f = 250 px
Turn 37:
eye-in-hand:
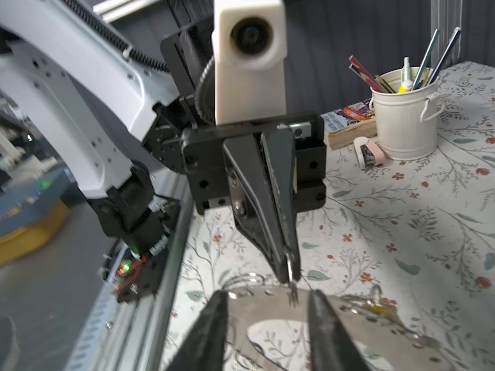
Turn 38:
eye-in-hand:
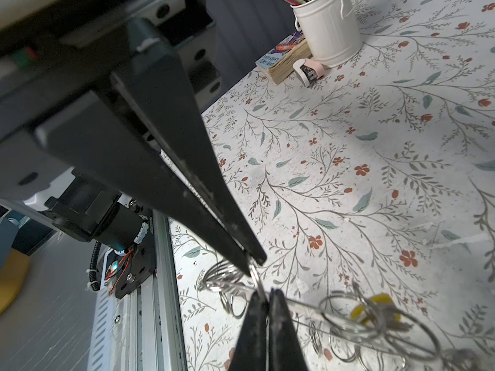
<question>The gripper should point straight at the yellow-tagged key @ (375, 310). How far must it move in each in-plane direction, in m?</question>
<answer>right by 0.087 meters, down by 0.103 meters</answer>
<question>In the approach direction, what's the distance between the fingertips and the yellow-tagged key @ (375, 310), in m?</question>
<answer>0.065 meters</answer>
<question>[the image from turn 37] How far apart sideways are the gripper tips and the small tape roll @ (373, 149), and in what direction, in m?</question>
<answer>right by 0.188 meters</answer>
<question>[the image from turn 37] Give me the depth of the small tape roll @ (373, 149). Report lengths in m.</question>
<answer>0.435 meters</answer>
